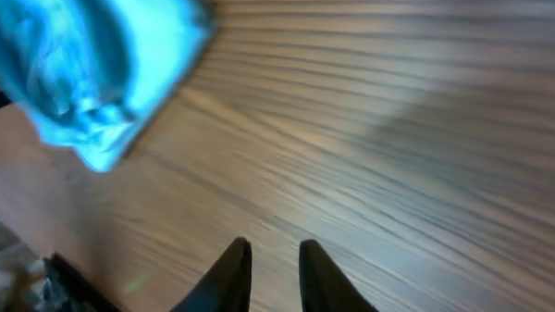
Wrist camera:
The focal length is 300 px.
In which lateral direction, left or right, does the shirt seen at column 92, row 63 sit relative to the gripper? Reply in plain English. From the hand's current position, the shirt seen at column 92, row 63 is to the left.
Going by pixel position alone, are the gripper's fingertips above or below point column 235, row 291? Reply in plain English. In the picture, the gripper's fingertips are above point column 235, row 291.
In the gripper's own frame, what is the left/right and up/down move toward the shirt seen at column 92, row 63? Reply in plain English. The alignment correction needed for the shirt seen at column 92, row 63 in the tool frame is 12.6 cm left and 3.6 cm up.
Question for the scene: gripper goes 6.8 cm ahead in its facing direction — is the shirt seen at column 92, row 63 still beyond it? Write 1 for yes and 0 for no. 1
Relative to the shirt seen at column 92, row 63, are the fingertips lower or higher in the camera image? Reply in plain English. In the camera image, the fingertips appear lower than the shirt seen at column 92, row 63.
